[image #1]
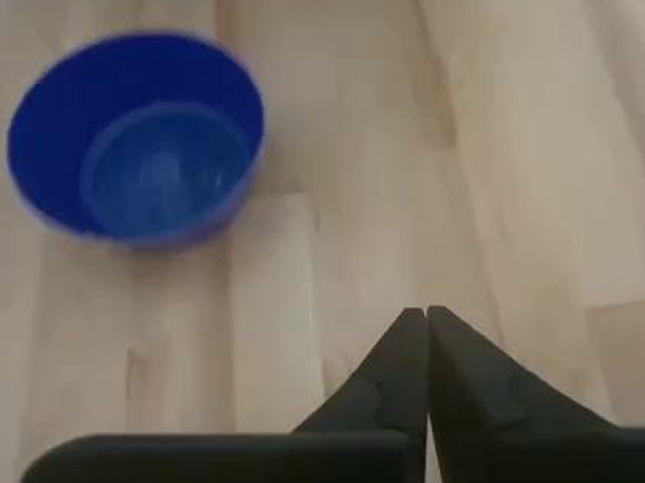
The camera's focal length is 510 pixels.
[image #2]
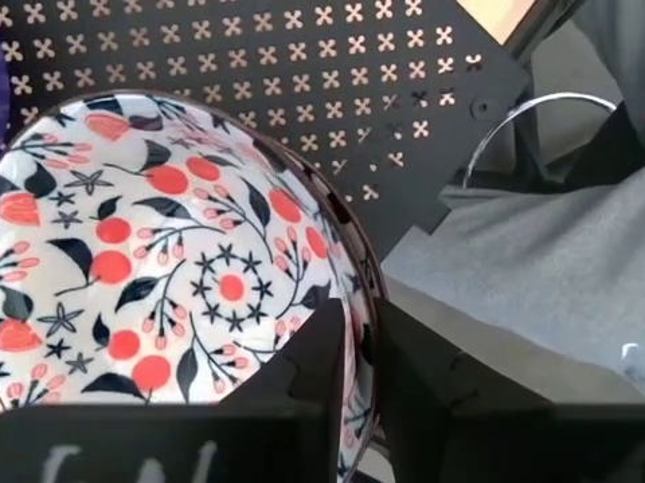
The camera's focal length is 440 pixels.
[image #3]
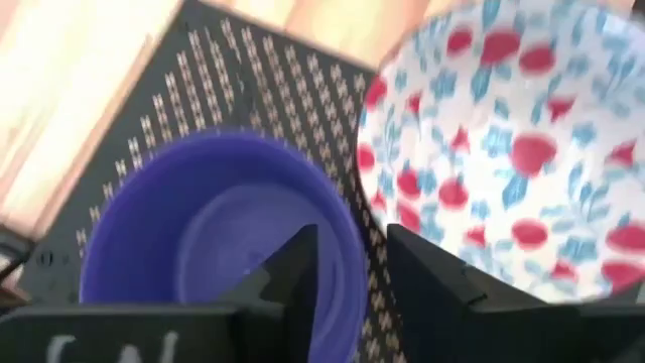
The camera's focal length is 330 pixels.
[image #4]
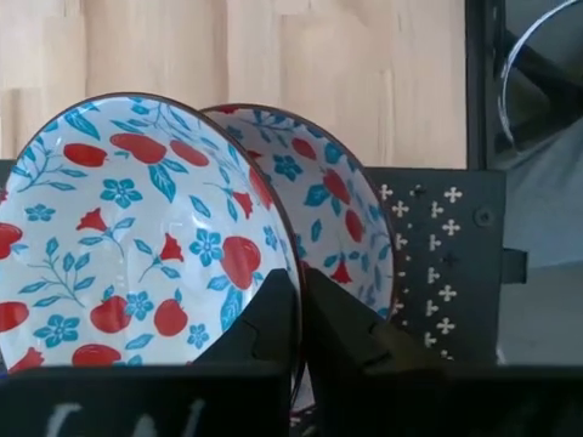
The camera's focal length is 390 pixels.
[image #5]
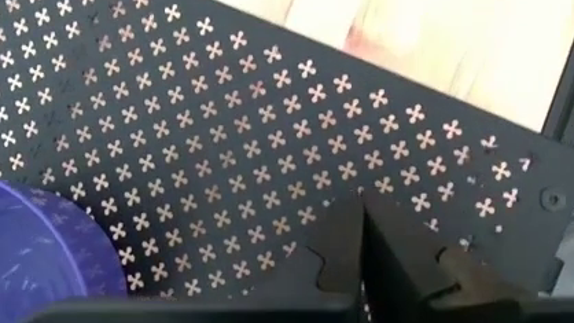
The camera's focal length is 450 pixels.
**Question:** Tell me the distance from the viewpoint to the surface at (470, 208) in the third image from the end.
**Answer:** 6.0 inches

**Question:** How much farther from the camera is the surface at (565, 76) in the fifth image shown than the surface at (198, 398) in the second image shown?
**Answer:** 6.7 inches

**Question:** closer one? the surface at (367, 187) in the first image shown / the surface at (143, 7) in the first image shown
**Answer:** the surface at (367, 187) in the first image shown

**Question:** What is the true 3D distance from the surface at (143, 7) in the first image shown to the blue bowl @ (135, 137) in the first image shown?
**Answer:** 4.1 inches

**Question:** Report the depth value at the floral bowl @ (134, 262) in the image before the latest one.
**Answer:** 5.5 inches

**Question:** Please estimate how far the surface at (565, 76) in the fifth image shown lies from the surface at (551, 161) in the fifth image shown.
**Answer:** 6.6 inches

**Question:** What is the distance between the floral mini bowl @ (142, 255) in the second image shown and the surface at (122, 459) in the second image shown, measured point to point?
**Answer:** 4.3 inches

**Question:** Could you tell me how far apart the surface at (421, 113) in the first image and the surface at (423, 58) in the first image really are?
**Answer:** 1.7 inches

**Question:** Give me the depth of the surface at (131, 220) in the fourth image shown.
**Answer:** 5.4 inches

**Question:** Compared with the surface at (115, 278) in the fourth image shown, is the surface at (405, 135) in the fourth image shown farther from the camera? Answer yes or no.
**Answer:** yes

